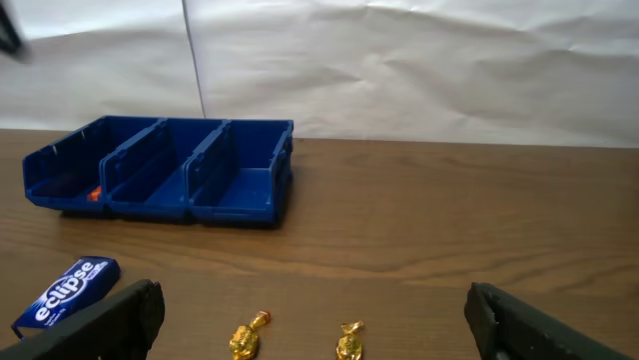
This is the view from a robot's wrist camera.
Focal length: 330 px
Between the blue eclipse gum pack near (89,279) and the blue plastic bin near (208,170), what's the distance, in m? 0.161 metres.
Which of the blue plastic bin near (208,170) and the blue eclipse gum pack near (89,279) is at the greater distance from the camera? The blue plastic bin.
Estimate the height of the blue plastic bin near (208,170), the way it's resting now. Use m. 0.083 metres.
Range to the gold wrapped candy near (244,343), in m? 0.250 metres.
